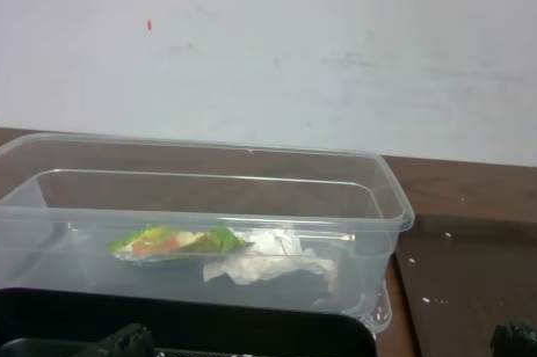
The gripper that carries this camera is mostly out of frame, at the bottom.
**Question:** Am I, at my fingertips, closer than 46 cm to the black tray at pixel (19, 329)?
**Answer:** Yes.

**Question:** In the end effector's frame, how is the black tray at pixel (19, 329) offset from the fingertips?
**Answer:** Left: 21.5 cm; down: 12.2 cm; forward: 12.9 cm.

